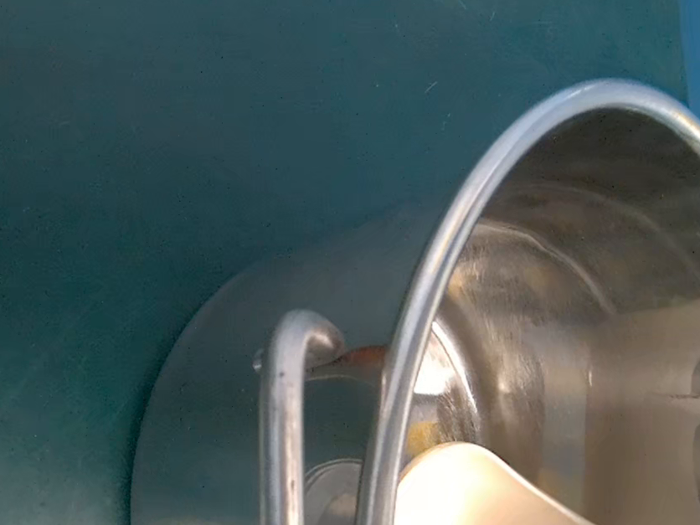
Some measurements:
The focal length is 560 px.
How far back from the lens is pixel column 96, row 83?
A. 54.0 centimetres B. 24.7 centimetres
B

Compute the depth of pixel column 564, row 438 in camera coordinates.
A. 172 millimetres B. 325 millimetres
B

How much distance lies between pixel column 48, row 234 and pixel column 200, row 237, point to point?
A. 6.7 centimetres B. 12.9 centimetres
A

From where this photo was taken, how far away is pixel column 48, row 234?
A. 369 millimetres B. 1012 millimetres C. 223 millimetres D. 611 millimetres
C

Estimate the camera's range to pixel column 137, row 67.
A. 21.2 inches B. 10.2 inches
B

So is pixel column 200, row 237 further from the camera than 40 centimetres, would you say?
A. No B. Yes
A

